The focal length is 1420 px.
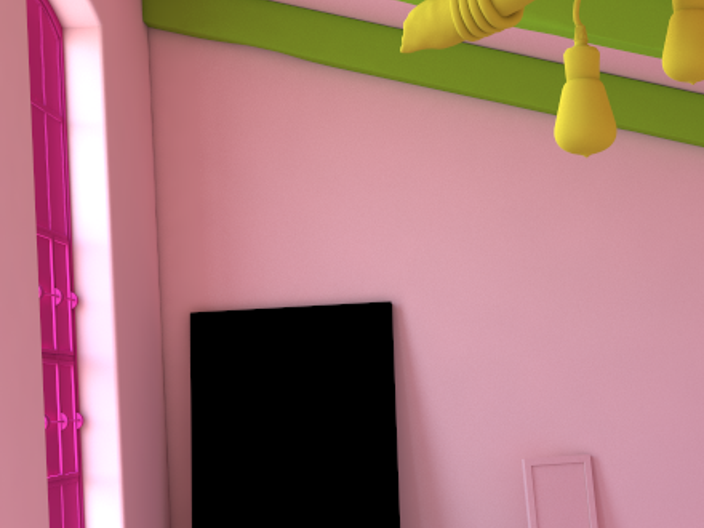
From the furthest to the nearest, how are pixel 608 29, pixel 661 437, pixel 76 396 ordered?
pixel 661 437
pixel 76 396
pixel 608 29

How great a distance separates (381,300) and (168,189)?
1.38 meters

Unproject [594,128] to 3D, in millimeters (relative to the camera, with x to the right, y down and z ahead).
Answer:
(386, -216, 2258)

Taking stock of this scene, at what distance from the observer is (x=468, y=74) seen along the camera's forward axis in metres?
8.11

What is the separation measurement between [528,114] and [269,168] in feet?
4.99

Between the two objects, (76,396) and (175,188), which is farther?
(175,188)

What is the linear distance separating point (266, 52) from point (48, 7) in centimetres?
154

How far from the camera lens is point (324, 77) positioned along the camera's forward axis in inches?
327

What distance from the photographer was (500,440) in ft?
26.4

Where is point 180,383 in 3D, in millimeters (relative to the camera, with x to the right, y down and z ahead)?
(-980, 687, 8225)

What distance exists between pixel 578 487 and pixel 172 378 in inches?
94.7

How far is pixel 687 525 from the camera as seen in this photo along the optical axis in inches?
311

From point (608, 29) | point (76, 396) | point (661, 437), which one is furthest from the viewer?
point (661, 437)

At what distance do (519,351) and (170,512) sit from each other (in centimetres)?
220

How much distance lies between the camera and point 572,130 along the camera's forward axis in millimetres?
2266

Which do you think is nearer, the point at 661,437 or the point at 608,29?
the point at 608,29

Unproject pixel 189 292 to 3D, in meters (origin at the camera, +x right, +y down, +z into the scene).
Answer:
(-0.92, 0.17, 8.27)

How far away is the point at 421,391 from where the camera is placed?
319 inches

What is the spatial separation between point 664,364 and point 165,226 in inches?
117

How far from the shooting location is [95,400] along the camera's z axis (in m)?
7.20

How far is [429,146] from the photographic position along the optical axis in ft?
27.0

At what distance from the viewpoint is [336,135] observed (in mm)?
8279
